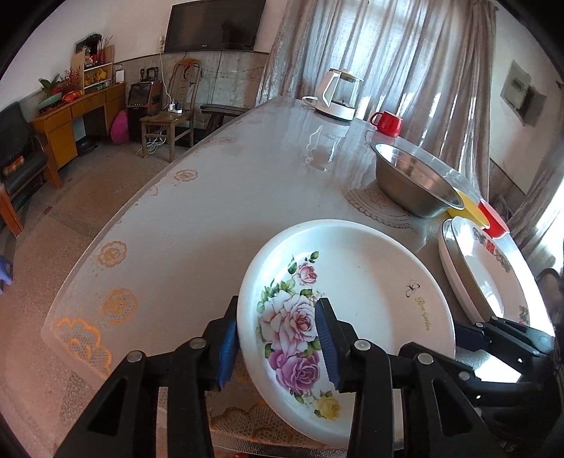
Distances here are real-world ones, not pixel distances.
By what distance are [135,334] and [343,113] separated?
71.9cm

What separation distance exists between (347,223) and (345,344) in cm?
10.0

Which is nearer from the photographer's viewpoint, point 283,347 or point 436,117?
point 283,347

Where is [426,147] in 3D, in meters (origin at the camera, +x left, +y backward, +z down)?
(-1.272, -1.422, -0.857)

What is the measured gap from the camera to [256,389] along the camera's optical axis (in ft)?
0.320

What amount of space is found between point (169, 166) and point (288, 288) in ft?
0.657

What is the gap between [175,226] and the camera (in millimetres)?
162

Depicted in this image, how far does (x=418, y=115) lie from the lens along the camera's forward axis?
132.3 centimetres

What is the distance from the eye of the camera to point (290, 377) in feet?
0.322

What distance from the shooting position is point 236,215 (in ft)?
0.605

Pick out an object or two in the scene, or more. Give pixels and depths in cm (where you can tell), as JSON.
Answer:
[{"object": "table", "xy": [211, 211], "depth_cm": 18.2}, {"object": "red mug", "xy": [387, 123], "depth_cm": 62.3}, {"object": "kettle", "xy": [338, 94], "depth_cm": 53.6}, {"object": "red bowl", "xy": [494, 218]}]

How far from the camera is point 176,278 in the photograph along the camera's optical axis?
132 mm

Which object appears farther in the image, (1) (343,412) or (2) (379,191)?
(2) (379,191)

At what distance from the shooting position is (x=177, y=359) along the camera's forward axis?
6.2 centimetres

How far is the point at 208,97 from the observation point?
5.517ft

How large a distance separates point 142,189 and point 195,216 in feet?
0.251

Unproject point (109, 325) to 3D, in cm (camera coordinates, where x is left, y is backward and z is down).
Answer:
(10.6, -9.6, 4.9)

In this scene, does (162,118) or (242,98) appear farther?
(242,98)
